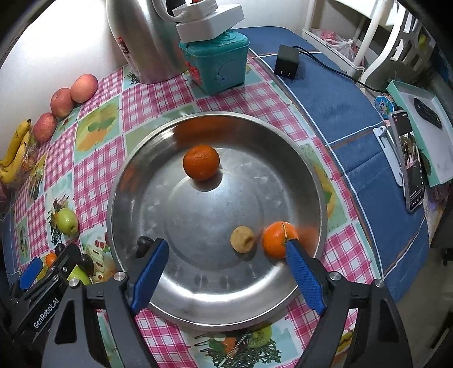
- A speaker who always confuses left and right asks for 'the right one' of the dark plum @ (143, 245) and the small brown fruit @ (242, 239) in this picture. Which do they actually want, the dark plum @ (143, 245) or the small brown fruit @ (242, 239)?
= the dark plum
- To centre the dark plum @ (143, 245), which direction would be counterproductive to pan, right or left?
= right
